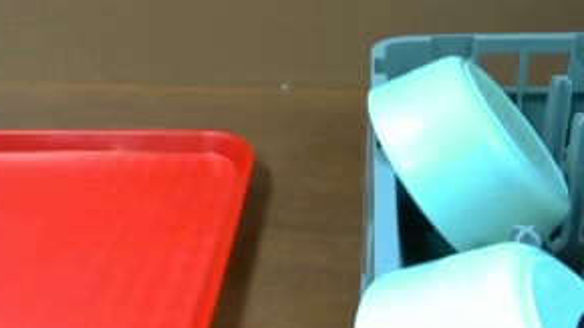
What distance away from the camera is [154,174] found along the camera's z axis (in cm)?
50.5

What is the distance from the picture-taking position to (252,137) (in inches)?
21.84

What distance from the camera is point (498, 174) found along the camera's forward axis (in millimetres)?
295

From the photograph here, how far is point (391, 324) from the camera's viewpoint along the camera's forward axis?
0.198 m

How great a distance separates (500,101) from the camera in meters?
0.337

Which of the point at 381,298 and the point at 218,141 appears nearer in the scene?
the point at 381,298

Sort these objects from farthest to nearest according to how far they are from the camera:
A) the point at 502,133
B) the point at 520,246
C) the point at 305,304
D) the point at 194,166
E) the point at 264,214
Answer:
the point at 194,166 > the point at 264,214 > the point at 305,304 > the point at 502,133 > the point at 520,246

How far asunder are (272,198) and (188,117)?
0.158 metres

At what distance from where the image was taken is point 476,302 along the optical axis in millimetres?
189

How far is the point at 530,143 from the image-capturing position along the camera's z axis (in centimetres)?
33.2

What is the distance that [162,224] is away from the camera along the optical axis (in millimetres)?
448

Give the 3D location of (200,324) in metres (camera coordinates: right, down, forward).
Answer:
(-0.049, 0.085, 0.353)

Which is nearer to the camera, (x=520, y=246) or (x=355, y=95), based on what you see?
(x=520, y=246)

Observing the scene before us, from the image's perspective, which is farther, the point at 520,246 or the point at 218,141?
the point at 218,141

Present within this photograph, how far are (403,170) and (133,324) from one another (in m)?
0.175

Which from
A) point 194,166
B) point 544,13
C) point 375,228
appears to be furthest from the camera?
point 544,13

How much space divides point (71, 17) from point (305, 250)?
38.0 cm

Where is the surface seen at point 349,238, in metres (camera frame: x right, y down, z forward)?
(0.036, 0.047, 0.430)

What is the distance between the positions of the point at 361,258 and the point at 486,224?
4.66 inches

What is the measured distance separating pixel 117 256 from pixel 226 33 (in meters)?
0.282

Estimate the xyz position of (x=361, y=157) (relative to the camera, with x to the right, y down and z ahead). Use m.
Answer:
(0.053, -0.006, 0.515)

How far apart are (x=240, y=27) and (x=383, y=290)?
44.6 cm

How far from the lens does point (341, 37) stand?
1.997ft
